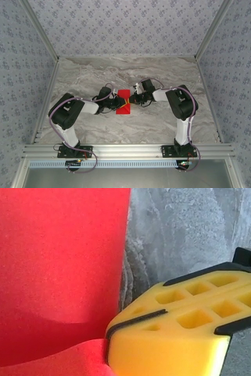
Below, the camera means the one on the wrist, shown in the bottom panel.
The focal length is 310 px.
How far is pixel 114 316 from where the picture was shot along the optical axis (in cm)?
12.5

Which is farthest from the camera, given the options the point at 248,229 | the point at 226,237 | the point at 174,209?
the point at 248,229

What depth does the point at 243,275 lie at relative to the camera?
0.124 meters

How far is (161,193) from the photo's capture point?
0.484 feet

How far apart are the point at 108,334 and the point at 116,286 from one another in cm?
2.4

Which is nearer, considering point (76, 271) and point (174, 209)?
point (76, 271)

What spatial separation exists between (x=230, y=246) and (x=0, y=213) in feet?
0.641

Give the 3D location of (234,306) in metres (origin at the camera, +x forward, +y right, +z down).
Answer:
(0.103, 0.037, 0.008)

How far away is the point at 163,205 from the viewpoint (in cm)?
15.1

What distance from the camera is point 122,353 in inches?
4.05

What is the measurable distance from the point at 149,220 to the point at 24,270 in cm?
7.0

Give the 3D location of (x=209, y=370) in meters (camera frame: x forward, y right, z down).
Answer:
(0.090, 0.025, 0.027)

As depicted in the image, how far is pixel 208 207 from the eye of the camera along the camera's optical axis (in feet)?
0.645

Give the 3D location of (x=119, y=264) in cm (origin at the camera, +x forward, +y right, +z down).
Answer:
(12.4, -0.2, -0.7)

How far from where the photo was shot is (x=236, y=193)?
0.785ft

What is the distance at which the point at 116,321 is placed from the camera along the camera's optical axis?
0.110m

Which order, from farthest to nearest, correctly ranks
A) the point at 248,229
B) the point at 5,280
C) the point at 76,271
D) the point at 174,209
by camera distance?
1. the point at 248,229
2. the point at 174,209
3. the point at 76,271
4. the point at 5,280

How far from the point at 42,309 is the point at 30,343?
0.011 m

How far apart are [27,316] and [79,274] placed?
24 millimetres

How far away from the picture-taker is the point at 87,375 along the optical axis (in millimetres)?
102

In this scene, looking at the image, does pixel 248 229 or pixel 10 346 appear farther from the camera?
pixel 248 229

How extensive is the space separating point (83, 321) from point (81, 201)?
0.041 m

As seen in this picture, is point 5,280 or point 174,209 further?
point 174,209
